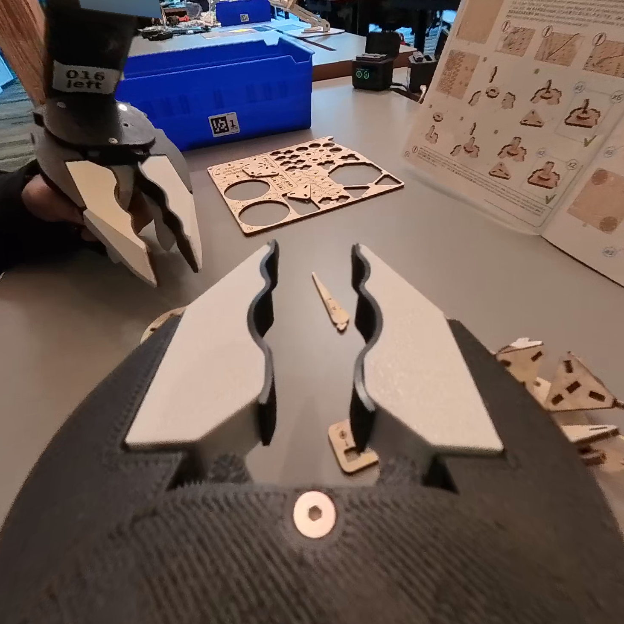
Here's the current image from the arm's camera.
Depth-wise, of the spot at 203,363 and the open instruction booklet at 572,133, the nearer is the spot at 203,363.
The z-distance from the camera to the thin wooden pointer at 330,304 is 0.252 m.
Depth comparison of the blue bin at 217,89 and the spot at 51,374: the farther is the blue bin at 217,89.
Comparing the punched wooden sheet at 240,214 with the spot at 148,287, the object at greater depth is the punched wooden sheet at 240,214.
